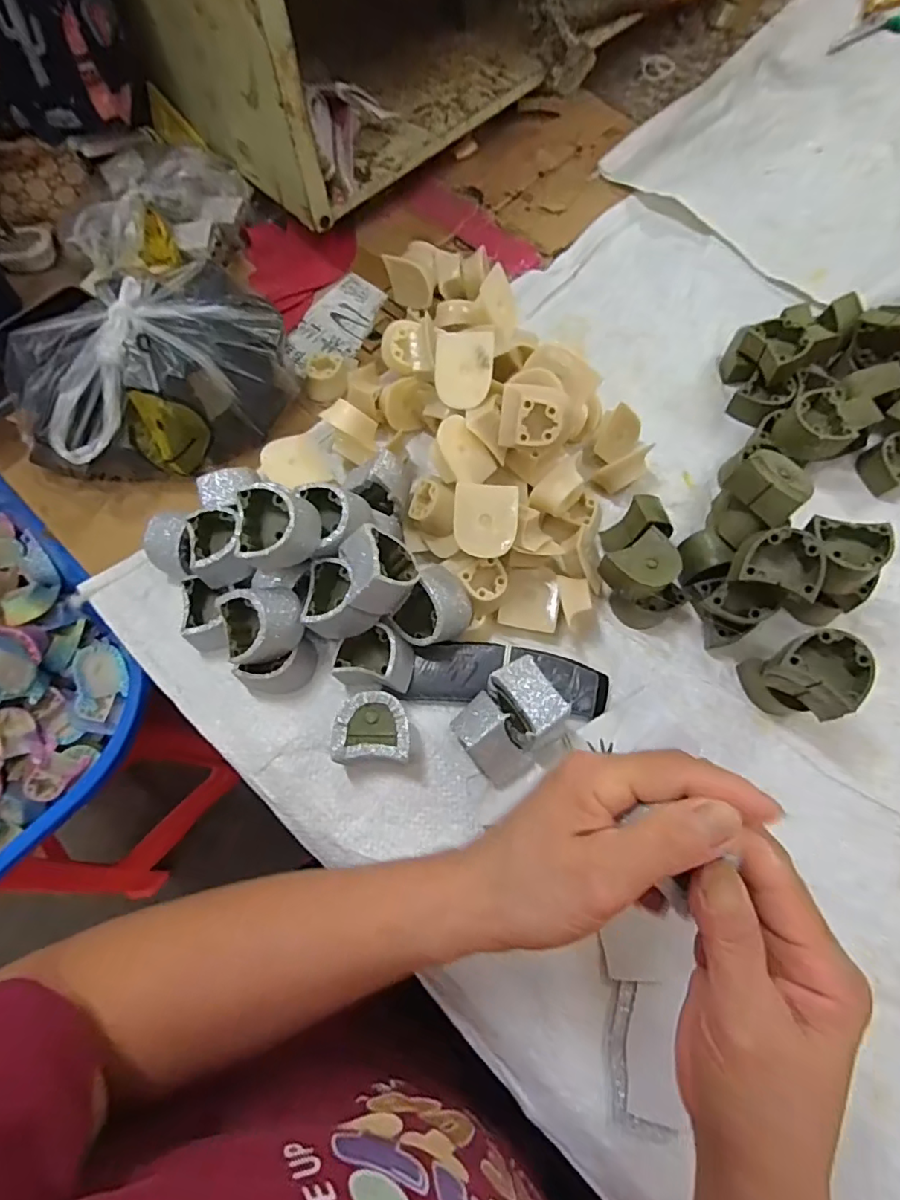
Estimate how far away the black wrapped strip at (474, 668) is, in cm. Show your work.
Endpoints: (412, 667), (608, 691)
Physical size ≈ 13.9 cm
Size in pixels = √((608 − 412)² + (691 − 667)²) = 197 px
Focal length ≈ 540 px
Depth = focal length × physical size / size in pixels = 540 × 13.9 / 197 = 38.1 cm
